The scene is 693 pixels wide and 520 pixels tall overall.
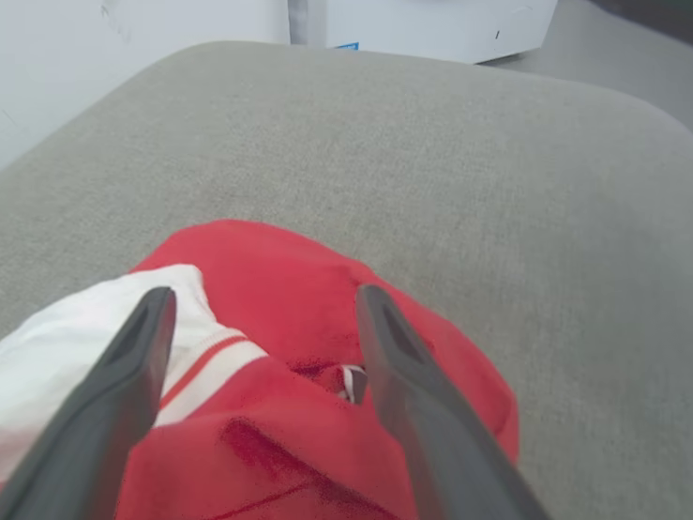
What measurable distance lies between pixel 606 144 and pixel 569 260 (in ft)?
0.442

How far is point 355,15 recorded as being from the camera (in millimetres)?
1056

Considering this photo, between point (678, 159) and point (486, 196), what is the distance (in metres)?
0.152

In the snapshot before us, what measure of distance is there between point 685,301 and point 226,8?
68.6 centimetres

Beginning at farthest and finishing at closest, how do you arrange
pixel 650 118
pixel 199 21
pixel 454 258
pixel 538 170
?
pixel 199 21 → pixel 650 118 → pixel 538 170 → pixel 454 258

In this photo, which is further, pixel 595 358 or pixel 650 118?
pixel 650 118

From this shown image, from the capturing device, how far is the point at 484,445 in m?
0.070

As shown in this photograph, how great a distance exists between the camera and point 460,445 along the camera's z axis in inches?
2.74

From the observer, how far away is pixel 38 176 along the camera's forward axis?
12.25 inches

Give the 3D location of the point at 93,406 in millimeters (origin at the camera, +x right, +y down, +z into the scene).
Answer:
(-40, 23, 67)

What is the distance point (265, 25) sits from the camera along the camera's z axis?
0.782 m

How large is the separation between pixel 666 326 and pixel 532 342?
78 mm

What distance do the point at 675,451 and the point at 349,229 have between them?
7.12 inches

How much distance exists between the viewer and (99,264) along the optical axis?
0.787 feet

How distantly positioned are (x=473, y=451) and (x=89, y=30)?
596 mm

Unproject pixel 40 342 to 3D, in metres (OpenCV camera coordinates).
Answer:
(-0.114, 0.031, 0.157)

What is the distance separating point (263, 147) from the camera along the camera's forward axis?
1.104 feet

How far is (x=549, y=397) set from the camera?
0.690 ft

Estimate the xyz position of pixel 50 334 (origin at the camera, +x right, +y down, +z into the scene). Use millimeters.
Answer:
(-112, 28, 159)

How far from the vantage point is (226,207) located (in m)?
0.279

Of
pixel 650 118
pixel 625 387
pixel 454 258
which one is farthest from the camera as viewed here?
pixel 650 118

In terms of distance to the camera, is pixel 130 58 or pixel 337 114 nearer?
pixel 337 114

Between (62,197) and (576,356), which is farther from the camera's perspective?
(62,197)
